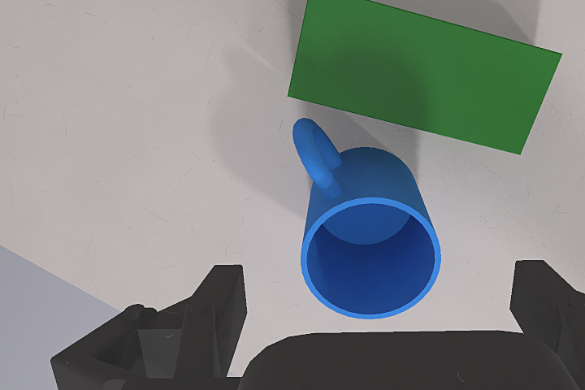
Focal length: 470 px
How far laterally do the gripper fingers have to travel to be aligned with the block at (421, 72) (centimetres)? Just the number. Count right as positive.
2.8
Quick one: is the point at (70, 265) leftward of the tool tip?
yes
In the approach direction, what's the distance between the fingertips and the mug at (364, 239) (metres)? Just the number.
0.155
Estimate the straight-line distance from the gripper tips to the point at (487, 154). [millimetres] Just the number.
175
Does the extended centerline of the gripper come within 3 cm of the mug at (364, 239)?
no
